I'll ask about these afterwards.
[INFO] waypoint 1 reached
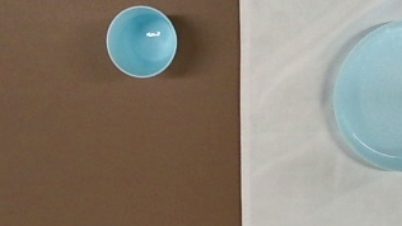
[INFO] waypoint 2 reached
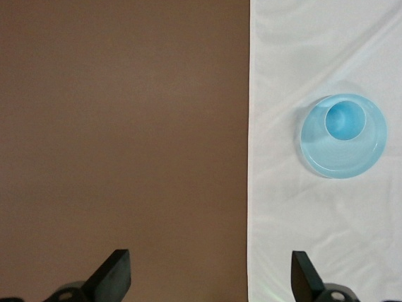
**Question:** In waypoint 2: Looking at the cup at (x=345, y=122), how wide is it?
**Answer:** 18.4 cm

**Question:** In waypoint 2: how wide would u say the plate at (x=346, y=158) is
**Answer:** 18.4 cm

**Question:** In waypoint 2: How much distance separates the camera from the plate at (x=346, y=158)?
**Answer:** 60.6 cm

